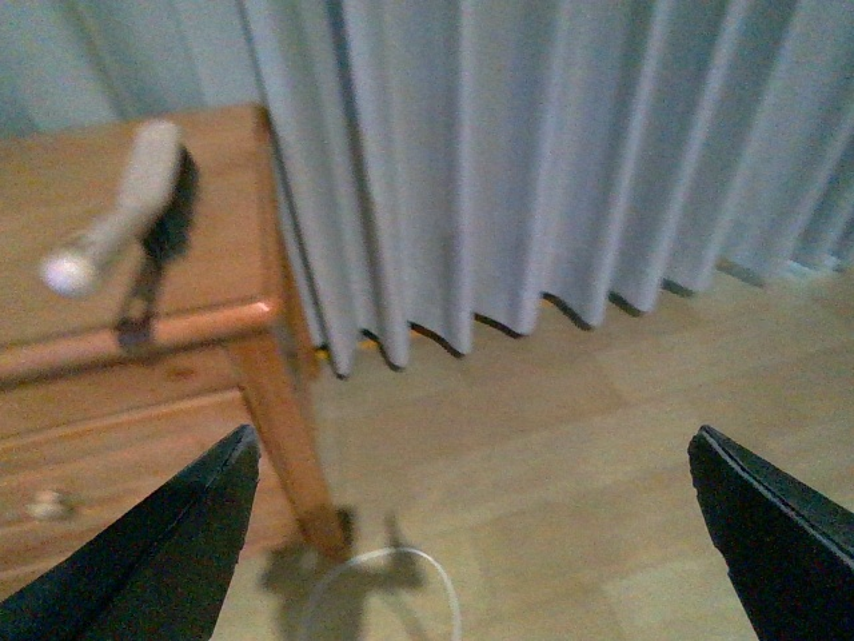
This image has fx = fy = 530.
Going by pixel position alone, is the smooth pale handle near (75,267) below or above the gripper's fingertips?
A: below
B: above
B
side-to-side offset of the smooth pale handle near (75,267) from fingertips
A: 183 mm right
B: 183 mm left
B
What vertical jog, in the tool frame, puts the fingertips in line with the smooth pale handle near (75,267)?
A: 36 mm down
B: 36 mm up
A
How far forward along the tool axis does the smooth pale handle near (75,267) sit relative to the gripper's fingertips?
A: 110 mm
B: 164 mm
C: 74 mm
B
